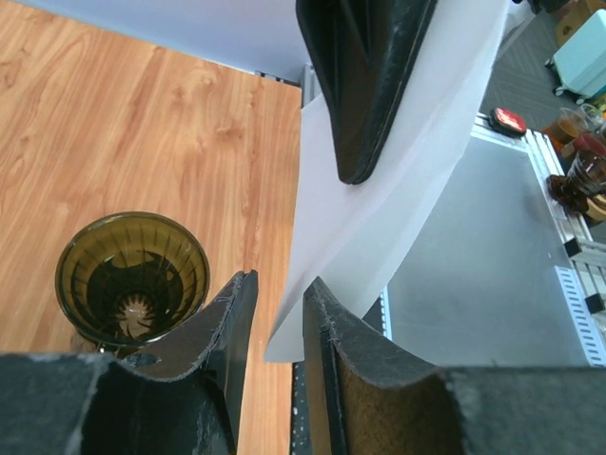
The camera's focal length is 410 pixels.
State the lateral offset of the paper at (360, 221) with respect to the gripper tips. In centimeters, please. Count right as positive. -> 2.7
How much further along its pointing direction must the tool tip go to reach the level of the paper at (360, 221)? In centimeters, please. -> 0.6
